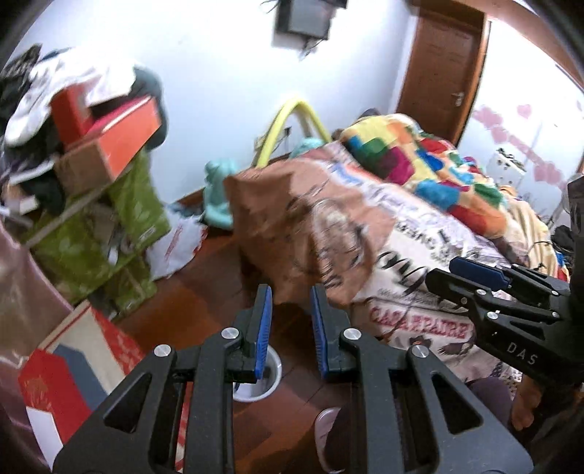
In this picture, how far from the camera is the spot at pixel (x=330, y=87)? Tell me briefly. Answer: Somewhere near 145.4 centimetres.
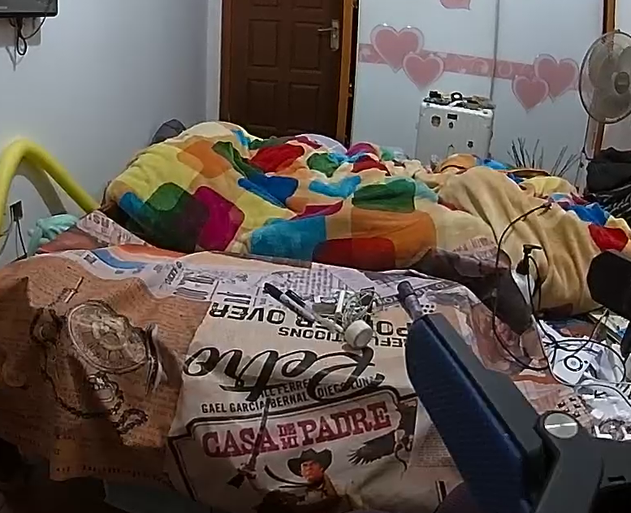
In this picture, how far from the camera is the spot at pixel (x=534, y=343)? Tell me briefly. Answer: Somewhere near 86.4 centimetres.
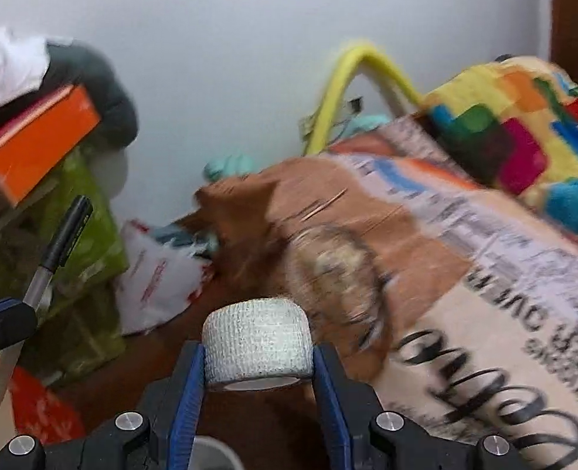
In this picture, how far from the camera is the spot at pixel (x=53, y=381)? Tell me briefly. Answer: Somewhere near 83.3 centimetres.
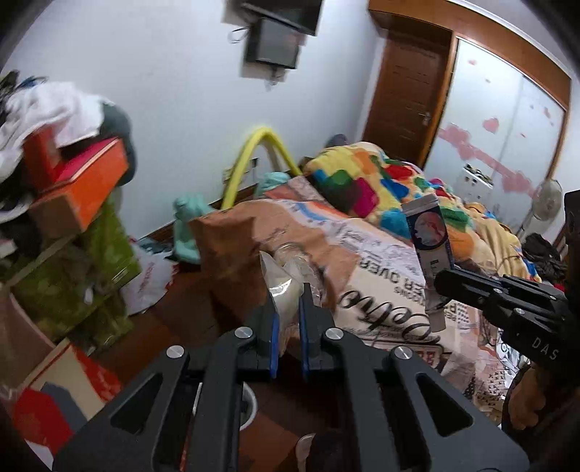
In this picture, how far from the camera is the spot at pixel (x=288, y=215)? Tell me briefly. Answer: Somewhere near 62.1 centimetres.
